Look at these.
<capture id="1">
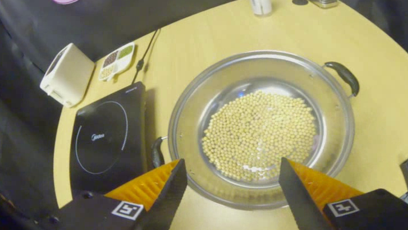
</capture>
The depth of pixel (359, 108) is 0.251 m.
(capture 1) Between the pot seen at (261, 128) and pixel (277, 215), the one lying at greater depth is the pot seen at (261, 128).
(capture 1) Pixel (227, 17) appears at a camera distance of 0.518 m.
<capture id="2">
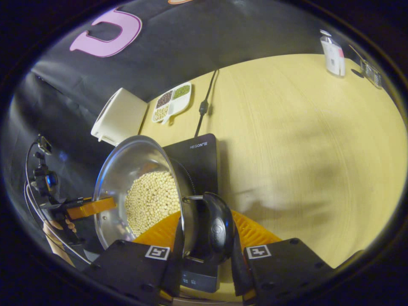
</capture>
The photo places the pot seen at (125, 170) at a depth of 0.262 m.
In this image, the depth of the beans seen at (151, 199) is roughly 0.229 m.
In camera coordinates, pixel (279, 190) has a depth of 0.133 m.
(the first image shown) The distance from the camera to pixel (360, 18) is 0.315 m.
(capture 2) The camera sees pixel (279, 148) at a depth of 0.151 m.
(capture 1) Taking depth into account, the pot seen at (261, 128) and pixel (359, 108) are 0.197 m apart.
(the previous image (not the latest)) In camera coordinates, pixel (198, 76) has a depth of 0.335 m.
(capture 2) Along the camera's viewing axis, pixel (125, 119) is 0.360 m out.
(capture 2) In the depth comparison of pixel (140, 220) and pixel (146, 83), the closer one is pixel (140, 220).
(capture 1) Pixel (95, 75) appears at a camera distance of 0.648 m.
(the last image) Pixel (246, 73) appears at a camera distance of 0.231 m.
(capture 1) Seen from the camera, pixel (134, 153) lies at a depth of 0.337 m.
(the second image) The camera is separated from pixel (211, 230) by 0.089 m.
